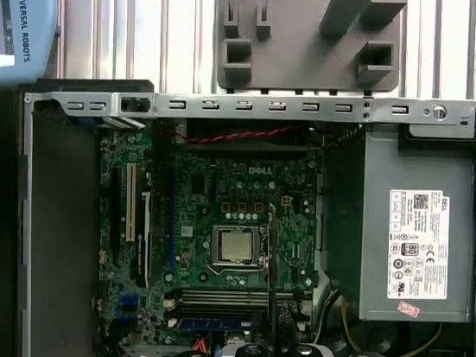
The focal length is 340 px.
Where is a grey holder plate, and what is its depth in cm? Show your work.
Pixel: (292, 35)
Endpoints: (217, 35), (399, 35)
Size in the image = 399 - 217 = 182 px
Real size: about 20.8 cm
Distance = focal length * real size / size in the image = 340 * 20.8 / 182 = 38.9 cm
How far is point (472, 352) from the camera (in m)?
0.240
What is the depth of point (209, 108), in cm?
22.6
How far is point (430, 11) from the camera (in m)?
0.391
